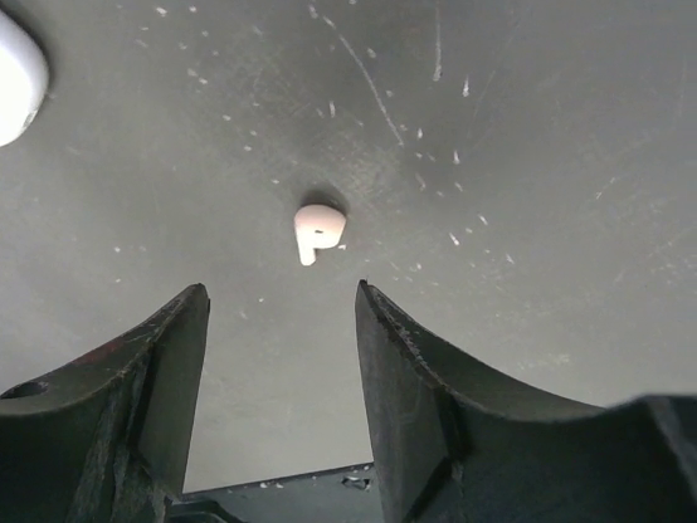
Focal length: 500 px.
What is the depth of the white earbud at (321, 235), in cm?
17.8
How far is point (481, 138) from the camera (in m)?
0.145
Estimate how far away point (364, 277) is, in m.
0.196
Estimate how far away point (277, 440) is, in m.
0.310
